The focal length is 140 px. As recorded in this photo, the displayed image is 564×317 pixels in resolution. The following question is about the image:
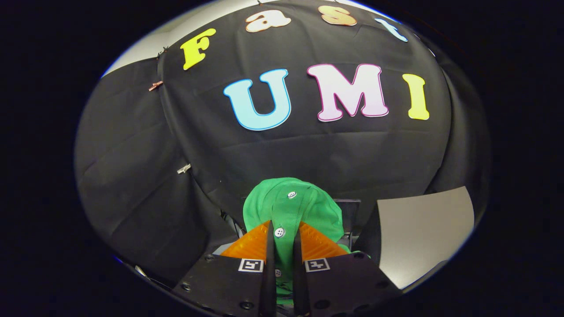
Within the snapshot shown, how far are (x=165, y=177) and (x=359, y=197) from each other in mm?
1237

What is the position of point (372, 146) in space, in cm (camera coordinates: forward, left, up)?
(63.3, -43.9, 10.6)

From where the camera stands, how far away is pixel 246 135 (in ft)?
2.304

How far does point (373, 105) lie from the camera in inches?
20.70

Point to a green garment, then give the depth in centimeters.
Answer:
(293, 207), 13.7 centimeters

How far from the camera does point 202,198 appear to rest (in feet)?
3.109

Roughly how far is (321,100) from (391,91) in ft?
1.219

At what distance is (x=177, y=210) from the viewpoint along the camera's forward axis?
726 mm

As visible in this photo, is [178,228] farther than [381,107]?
Yes

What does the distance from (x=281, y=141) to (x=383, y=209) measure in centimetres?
55.3

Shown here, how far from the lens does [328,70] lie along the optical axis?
476 millimetres

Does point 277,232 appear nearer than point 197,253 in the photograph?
Yes

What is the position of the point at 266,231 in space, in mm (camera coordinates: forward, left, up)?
(115, 17, -69)

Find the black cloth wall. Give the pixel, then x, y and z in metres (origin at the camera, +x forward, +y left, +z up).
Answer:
[308, 154], at (0.713, -0.114, 0.059)

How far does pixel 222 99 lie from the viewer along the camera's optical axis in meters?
0.607

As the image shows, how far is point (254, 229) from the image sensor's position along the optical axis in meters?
0.119

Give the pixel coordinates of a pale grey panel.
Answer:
[423,229]

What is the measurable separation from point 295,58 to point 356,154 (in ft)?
1.998

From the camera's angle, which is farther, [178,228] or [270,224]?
[178,228]

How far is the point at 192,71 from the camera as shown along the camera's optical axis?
0.514m
